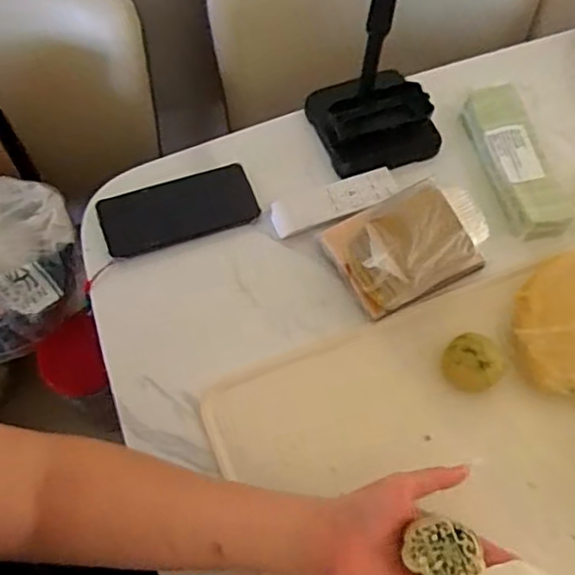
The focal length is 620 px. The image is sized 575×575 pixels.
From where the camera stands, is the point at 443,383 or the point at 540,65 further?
the point at 540,65

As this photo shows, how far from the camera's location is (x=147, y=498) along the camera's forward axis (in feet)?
1.392

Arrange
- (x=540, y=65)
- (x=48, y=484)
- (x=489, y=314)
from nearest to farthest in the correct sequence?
(x=48, y=484) → (x=489, y=314) → (x=540, y=65)

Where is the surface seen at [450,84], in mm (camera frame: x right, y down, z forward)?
(192, -240, 741)

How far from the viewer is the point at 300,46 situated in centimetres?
80.1

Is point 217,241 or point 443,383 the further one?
point 217,241

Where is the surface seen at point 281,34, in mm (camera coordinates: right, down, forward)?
(-9, -320, 784)

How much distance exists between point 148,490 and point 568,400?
372 mm

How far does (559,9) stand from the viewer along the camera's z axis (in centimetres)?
88.4

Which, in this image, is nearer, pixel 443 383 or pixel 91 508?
pixel 91 508

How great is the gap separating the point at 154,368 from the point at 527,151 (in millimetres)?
443

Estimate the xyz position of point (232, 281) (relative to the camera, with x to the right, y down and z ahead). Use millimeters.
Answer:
(-55, -5, 613)

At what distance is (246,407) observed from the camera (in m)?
0.562

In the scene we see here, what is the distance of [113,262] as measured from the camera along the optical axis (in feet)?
2.000

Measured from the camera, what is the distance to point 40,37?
695mm

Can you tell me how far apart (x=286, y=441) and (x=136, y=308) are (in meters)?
0.192

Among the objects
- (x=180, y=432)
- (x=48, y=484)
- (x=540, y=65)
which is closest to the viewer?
(x=48, y=484)

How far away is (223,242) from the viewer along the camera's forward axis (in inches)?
24.84

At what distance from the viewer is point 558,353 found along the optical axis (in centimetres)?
55.7

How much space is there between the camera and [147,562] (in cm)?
43.0

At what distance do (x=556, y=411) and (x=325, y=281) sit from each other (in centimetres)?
24.0

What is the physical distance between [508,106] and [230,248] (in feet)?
1.109

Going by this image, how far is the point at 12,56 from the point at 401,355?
556mm
